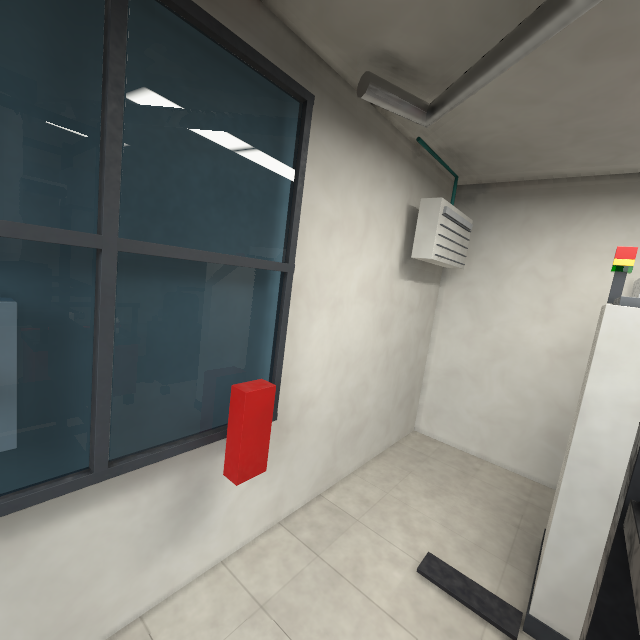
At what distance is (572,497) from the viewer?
5.806 ft

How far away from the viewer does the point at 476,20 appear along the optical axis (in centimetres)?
156.2

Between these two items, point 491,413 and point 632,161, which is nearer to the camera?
point 632,161

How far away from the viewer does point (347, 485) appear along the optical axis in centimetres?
306.6

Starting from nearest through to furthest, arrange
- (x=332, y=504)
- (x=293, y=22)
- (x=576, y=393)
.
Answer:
(x=293, y=22) < (x=332, y=504) < (x=576, y=393)

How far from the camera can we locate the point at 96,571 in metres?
1.52

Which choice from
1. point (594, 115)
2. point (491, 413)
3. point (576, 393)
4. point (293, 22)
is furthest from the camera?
point (491, 413)

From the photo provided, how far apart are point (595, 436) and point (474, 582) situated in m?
1.29

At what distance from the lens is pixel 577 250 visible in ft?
10.75

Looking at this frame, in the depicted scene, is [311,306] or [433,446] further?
[433,446]

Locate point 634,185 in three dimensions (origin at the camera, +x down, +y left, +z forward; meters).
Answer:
(-1.237, -2.891, 3.004)

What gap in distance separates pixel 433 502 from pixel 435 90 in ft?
10.81

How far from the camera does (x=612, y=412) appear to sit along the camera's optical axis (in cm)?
165.8

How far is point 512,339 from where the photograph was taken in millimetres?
3660

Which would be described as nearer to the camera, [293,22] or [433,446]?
[293,22]

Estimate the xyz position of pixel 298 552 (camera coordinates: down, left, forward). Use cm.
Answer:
(161.1, 14.9, 226.5)

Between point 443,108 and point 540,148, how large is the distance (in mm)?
1402

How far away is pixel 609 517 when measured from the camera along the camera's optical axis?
1.68 m

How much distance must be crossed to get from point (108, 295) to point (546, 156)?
11.624ft

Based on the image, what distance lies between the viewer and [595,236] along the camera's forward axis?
10.456ft

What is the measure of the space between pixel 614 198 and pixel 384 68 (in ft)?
8.73

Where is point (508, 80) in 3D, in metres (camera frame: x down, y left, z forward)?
(-1.437, -1.131, 1.961)

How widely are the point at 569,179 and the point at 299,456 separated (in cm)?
373.6
